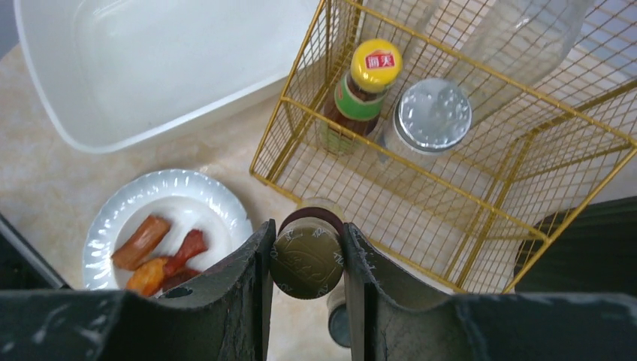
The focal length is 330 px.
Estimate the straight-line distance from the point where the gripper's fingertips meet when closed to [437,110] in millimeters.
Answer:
154

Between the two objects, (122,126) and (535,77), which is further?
(122,126)

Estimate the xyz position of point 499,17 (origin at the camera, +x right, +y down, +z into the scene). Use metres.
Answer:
(0.124, -0.113, 0.221)

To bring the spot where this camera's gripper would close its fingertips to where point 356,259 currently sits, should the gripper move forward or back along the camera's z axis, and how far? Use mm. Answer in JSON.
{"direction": "back", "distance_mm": 52}

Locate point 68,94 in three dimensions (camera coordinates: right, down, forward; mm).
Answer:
(-311, -110, 399)

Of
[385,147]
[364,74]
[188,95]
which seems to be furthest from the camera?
[188,95]

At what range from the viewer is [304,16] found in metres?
0.450

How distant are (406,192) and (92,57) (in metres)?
0.473

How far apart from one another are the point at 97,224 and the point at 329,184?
0.942ft

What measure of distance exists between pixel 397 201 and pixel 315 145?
0.129 metres

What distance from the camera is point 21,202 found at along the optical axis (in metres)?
0.432

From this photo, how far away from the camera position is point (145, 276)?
0.381 m

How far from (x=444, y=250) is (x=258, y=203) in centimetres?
24.6

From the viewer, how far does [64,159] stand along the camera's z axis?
0.439 metres

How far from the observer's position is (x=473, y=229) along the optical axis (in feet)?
1.356

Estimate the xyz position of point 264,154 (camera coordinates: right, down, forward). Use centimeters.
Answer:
(-7.3, -3.7, 43.3)

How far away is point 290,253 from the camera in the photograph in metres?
0.102

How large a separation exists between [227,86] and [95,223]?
23.9 cm

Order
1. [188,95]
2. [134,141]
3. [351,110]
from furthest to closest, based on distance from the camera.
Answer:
[188,95], [134,141], [351,110]

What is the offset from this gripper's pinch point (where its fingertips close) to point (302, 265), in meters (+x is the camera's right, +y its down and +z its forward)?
(-0.001, 0.003, -0.056)

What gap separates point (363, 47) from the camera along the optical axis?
0.210m

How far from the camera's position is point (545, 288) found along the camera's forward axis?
33.7 cm

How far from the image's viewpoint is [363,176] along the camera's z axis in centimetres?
42.2

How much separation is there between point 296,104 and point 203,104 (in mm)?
217

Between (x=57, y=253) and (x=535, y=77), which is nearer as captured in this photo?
(x=535, y=77)

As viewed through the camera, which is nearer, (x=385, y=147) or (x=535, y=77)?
(x=535, y=77)

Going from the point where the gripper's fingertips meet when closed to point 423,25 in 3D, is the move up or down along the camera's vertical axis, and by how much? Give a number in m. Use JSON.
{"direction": "up", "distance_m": 0.140}
